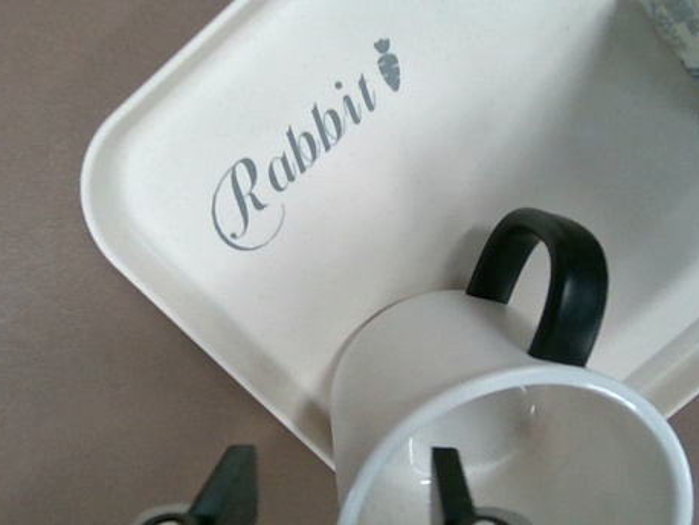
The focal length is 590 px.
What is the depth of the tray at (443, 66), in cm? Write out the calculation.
Real span ≈ 19.3 cm
Edge pixels: (237, 379), (655, 37)
Span in the image = √((655 - 237)² + (379 - 37)²) = 540 px
Depth = focal length · real span / span in the image = 590 · 19.3 / 540 = 21.1 cm
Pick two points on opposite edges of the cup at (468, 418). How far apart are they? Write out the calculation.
Real span ≈ 8.3 cm
Edge pixels: (334, 448), (625, 385)
Span in the image = √((625 - 334)² + (448 - 385)²) = 298 px
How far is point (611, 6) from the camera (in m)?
0.20
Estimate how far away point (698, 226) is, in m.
0.23
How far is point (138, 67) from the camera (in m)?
0.19
